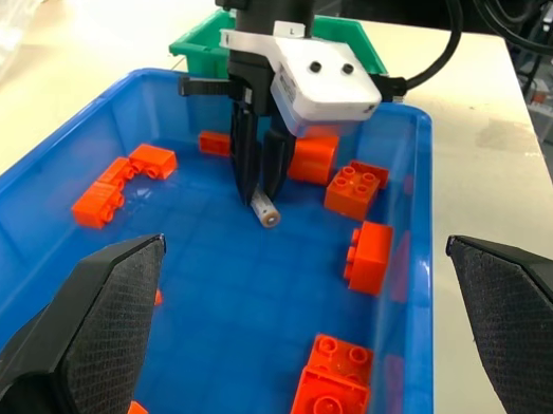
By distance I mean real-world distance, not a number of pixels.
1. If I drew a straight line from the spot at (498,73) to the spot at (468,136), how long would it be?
185 mm.
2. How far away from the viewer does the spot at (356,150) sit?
318 mm.
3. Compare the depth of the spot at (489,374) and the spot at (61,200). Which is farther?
The spot at (61,200).
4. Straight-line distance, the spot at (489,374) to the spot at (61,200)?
255 mm.
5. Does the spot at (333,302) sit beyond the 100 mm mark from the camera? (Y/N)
Y.
